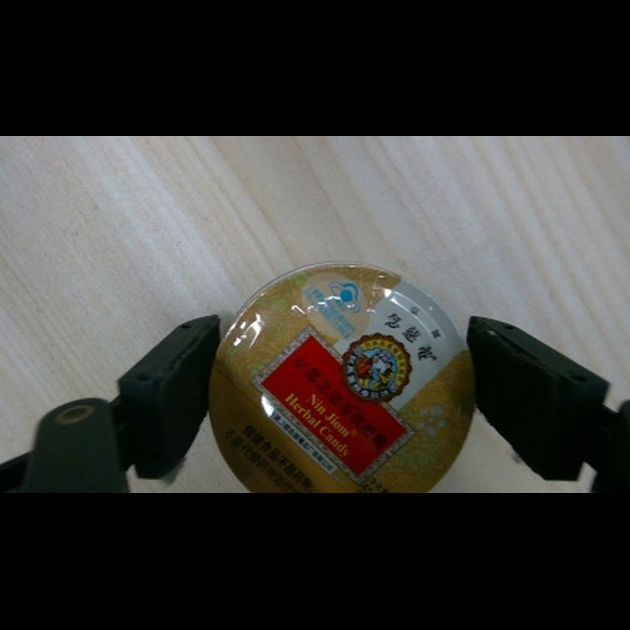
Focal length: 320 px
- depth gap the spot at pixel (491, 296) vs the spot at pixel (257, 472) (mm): 22
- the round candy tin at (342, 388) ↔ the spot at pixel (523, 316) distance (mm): 70
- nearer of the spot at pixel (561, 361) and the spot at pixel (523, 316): spot at pixel (561, 361)
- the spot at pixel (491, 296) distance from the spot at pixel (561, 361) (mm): 44
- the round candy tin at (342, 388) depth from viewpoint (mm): 81
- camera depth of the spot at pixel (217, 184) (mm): 97
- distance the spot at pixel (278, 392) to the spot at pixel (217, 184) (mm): 64
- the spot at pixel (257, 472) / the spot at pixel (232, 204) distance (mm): 77
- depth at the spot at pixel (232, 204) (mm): 98
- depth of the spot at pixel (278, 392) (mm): 83
